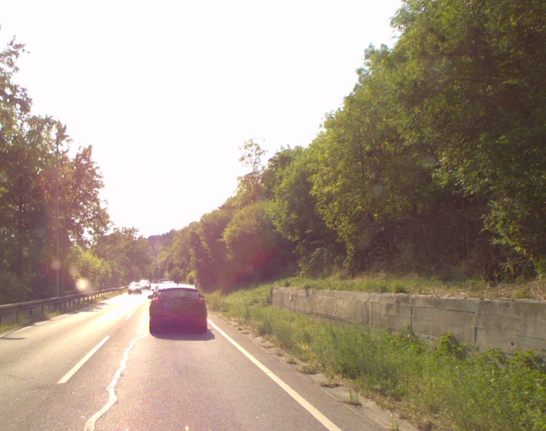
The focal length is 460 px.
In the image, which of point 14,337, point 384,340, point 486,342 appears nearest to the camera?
point 486,342

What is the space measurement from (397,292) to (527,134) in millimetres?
4160

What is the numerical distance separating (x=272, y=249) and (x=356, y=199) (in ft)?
49.8

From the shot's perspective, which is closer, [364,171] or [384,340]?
[384,340]

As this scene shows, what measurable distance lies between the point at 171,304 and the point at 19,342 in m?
4.37

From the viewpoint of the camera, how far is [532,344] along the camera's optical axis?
21.7ft

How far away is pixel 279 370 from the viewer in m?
7.65

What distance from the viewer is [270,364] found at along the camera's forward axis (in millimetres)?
8403

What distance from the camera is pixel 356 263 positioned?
17890mm

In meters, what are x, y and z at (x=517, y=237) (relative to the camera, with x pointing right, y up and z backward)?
(4.03, -0.45, -9.25)

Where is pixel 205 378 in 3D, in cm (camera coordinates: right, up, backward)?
(-103, -248, -680)

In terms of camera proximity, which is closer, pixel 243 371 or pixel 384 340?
pixel 243 371

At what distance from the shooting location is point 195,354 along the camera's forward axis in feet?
29.8

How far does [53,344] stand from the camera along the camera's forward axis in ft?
33.8

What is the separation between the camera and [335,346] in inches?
315

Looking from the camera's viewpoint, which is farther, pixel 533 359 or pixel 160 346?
pixel 160 346

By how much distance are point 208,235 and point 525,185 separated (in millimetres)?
34141

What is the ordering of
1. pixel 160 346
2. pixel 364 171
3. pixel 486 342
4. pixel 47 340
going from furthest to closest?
pixel 364 171
pixel 47 340
pixel 160 346
pixel 486 342

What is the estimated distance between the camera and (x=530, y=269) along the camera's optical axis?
366 inches

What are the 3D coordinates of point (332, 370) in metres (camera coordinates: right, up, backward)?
(0.92, -2.50, -7.67)

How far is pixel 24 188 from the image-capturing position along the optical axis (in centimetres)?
3080

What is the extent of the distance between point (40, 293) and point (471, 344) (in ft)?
102

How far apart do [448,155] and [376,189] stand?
424 centimetres
